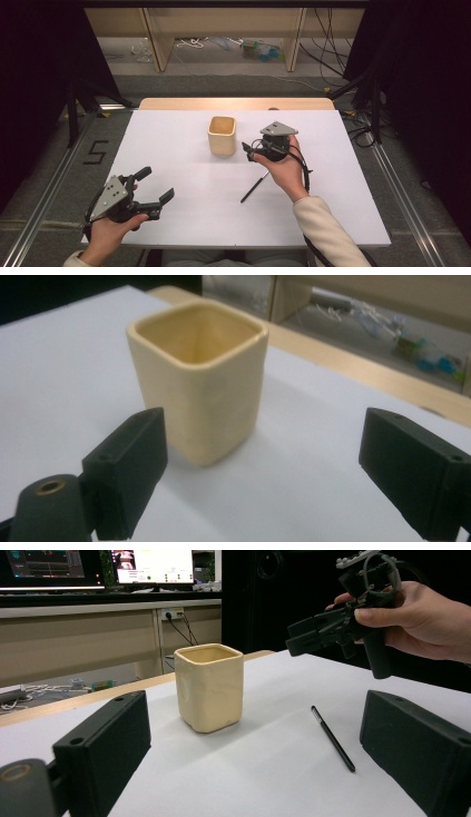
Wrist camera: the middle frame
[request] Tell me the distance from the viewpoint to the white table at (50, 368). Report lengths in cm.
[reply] 31.5 centimeters
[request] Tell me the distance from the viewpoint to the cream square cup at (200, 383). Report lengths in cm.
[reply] 16.1 centimeters
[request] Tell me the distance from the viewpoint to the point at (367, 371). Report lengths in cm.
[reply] 38.6 centimeters
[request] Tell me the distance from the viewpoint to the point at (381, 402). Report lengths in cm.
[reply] 30.4 centimeters
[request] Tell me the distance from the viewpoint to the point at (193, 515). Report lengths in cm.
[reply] 20.2 centimeters
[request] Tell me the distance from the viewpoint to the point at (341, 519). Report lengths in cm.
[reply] 20.5 centimeters
